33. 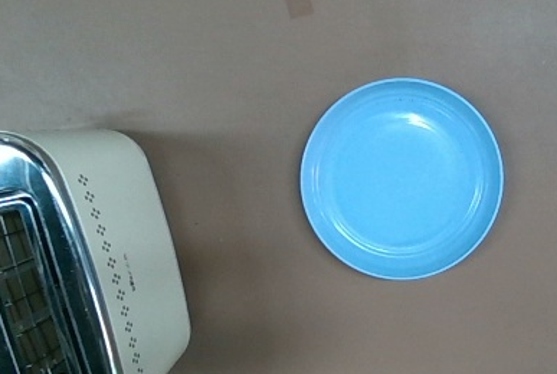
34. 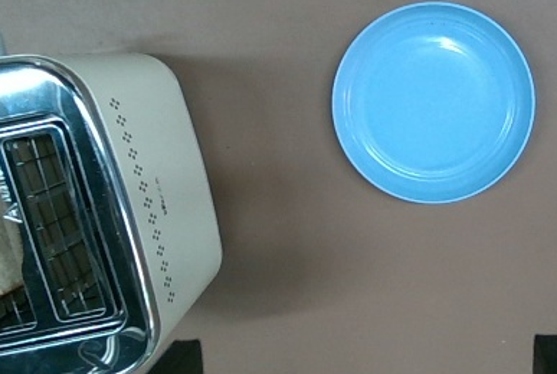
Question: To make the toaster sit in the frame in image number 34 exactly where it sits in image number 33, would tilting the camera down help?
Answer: no

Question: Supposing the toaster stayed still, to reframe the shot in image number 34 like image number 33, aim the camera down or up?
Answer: up

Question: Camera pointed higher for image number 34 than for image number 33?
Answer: no

